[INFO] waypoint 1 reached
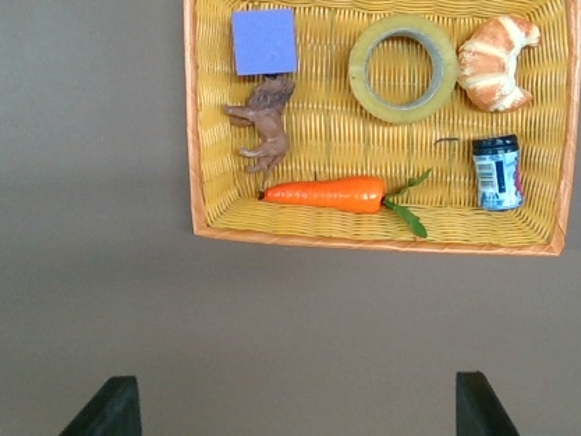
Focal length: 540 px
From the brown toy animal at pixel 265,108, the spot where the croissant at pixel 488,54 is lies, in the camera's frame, 23.1 cm to the right, 5.1 cm up and 2.4 cm back.
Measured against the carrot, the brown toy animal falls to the left in the image.
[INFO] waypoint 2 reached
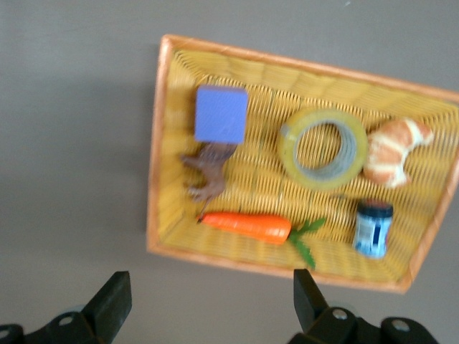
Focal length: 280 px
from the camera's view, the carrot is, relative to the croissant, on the left.
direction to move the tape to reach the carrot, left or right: left
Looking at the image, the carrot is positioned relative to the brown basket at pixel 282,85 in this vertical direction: down.
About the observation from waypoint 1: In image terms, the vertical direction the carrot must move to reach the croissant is up.
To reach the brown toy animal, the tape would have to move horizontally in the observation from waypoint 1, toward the left.
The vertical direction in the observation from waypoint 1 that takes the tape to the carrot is down.
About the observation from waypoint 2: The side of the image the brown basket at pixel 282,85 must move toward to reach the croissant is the right.
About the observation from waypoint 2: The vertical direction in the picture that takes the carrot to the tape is up.
